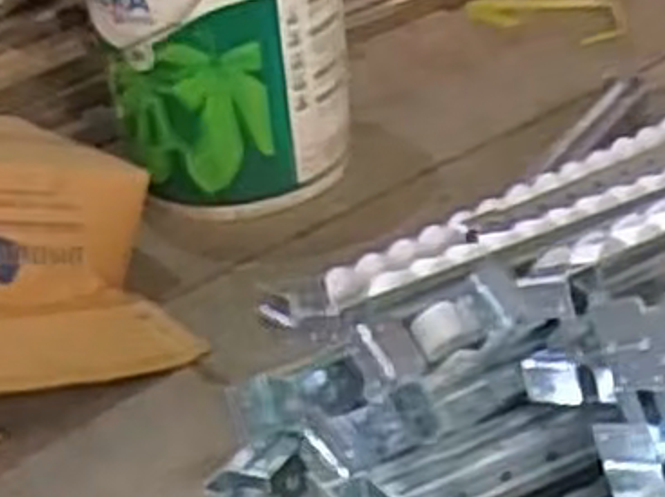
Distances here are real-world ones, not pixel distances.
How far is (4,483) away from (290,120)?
54.2 centimetres

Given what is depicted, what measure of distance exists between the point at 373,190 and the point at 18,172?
44.6cm

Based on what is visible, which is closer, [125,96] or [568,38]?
[125,96]

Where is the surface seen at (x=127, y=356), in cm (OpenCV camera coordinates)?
(-19.9, 10.5, 129.4)

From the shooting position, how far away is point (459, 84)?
5.711 ft

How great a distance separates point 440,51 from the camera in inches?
72.77

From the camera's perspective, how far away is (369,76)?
185.7 cm

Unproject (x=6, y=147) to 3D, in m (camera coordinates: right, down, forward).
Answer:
(-0.314, -0.097, 1.296)

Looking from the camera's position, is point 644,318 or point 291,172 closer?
point 644,318

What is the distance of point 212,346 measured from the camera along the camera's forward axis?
4.459 ft

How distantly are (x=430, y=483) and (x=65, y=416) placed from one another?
1.551 ft

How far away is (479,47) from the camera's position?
184.0 cm

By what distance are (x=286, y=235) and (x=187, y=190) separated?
0.410ft

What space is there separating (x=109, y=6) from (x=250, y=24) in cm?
15.8

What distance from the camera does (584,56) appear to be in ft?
6.041

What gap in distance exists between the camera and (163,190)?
1535mm

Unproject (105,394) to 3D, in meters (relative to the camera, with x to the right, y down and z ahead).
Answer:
(-0.215, 0.138, 1.263)

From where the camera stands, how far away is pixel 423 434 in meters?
0.907

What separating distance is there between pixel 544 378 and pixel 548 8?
1.167 m

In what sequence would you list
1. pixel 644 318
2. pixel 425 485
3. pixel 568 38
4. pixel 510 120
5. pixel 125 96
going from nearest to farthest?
pixel 644 318 < pixel 425 485 < pixel 125 96 < pixel 510 120 < pixel 568 38

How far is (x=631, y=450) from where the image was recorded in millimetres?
826

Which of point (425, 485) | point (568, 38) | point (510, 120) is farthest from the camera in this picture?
point (568, 38)

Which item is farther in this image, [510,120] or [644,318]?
[510,120]
